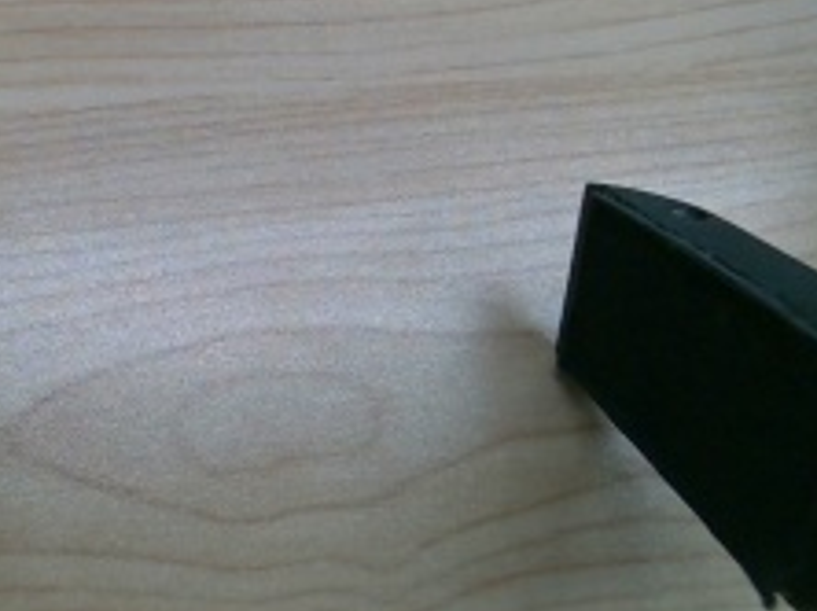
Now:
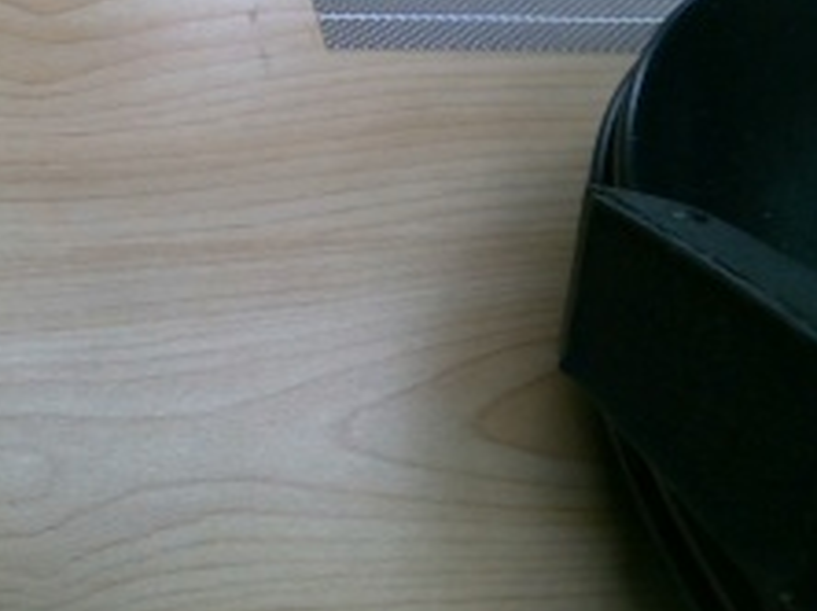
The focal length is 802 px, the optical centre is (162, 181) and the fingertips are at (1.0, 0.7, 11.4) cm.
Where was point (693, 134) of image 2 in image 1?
out of view
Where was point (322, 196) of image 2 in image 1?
[699, 13]
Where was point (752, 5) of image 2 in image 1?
out of view
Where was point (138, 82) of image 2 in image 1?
out of view
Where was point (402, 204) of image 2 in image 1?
out of view
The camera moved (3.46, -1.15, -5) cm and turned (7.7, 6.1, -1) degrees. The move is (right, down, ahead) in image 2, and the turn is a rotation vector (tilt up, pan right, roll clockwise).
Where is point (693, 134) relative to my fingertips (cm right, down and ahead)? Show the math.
Same point in image 1: out of view, so can't triangulate
Estimated depth ~ 17.4 cm
Right of the camera ~ 11.7 cm
Down from the camera ~ -1.0 cm
Offset = (right, down, depth) - fingertips = (11.7, -1.0, 17.4) - (1.0, 0.7, 11.4) = (10.7, -1.7, 6.0) cm
Would the fingertips close on that exact spot? no
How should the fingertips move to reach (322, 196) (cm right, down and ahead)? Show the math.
Same point in image 1: (699, 13)
Lens distortion: small
Corrected for the turn = (699, 13) rotated by (-7.7, -6.1, 1) degrees = (577, 138)
Shift in x = 577 - 322 = 255 px
Pixels from centre = 577 - 162 = 415 px
Depth = (focal length * move right - pixels from centre * move ahead) / shift = (802 * 3.46 - 415 * (-5)) / 255 = (2774.92 - (-2075)) / 255 = 4849.92 / 255 = 19.0 cm
Right of the camera = (x - centre x) * depth / focal length = (322 - 162) * 19.0 / 802 = 3.8 cm
Down from the camera = (y - centre y) * depth / focal length = (196 - 181) * 19.0 / 802 = 0.4 cm
Offset = (right, down, depth) - fingertips = (3.8, 0.4, 19.0) - (1.0, 0.7, 11.4) = (2.8, -0.3, 7.6) cm
Would the fingertips close on that exact spot? no
